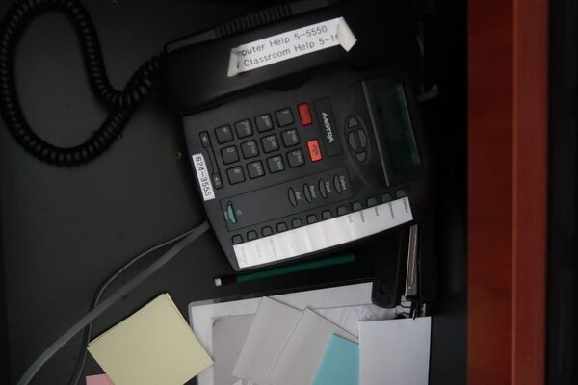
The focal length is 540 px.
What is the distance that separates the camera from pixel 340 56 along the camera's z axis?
1.81 feet

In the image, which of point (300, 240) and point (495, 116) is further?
point (300, 240)

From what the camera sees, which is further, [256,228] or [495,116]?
[256,228]

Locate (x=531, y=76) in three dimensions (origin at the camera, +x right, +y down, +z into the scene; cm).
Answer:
(21, -10, 46)

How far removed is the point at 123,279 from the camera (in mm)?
630

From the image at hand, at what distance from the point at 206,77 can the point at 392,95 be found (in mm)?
204

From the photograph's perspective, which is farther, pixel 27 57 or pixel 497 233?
pixel 27 57

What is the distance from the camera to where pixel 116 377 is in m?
0.63

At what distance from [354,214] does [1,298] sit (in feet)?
1.29

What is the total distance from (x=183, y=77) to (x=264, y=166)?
0.12 m

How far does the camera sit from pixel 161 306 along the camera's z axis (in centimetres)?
64

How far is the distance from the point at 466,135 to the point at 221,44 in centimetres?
26

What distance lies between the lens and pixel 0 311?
58cm

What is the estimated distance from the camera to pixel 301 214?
59cm

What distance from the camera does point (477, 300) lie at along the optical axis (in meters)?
0.52

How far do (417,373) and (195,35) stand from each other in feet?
1.58

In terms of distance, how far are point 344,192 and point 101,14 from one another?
13.4 inches

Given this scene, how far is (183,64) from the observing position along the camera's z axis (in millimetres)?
541

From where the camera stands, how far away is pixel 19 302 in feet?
1.98

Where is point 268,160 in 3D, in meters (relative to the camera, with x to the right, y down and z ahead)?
(-0.02, -0.03, 0.58)

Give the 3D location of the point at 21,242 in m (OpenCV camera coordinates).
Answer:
(-0.30, 0.06, 0.60)
